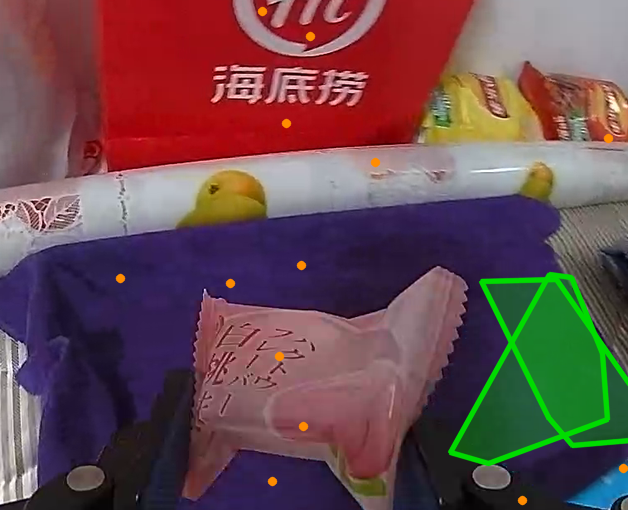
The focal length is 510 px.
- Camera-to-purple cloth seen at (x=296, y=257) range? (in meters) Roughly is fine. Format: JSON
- {"value_m": 0.31}
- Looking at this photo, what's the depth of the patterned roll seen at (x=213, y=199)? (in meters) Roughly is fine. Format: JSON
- {"value_m": 0.27}
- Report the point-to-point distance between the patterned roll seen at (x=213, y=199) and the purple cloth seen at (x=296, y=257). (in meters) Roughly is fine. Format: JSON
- {"value_m": 0.06}
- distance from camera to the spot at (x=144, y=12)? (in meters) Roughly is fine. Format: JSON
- {"value_m": 0.23}
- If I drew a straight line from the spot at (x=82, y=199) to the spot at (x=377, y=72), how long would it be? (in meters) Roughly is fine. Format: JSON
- {"value_m": 0.19}
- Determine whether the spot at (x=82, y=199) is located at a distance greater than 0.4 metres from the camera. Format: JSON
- {"value": false}
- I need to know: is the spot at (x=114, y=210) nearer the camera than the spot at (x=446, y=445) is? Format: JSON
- {"value": false}
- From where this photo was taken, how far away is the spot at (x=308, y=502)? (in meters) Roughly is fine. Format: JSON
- {"value_m": 0.23}
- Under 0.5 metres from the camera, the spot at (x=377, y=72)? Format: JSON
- {"value": true}
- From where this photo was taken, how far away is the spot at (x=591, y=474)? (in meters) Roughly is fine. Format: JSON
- {"value_m": 0.23}
